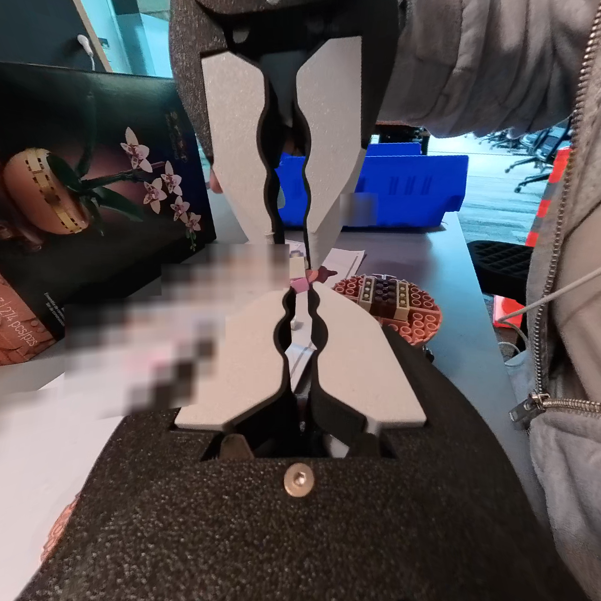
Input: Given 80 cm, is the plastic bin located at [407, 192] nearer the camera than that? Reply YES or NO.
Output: YES.
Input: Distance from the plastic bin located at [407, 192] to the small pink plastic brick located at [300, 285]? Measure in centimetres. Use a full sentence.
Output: In the real scene, the small pink plastic brick located at [300, 285] and the plastic bin located at [407, 192] are separated by 33.4 cm, point to point.
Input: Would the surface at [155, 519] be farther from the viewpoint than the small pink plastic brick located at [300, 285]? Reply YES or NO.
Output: NO.
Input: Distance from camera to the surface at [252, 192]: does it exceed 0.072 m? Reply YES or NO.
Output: YES.
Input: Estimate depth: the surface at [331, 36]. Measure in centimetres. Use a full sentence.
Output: From the viewpoint of this photo, the surface at [331, 36] is 10.3 cm away.
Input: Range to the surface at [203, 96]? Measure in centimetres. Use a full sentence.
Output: The z-distance from the camera to the surface at [203, 96] is 10.9 cm.
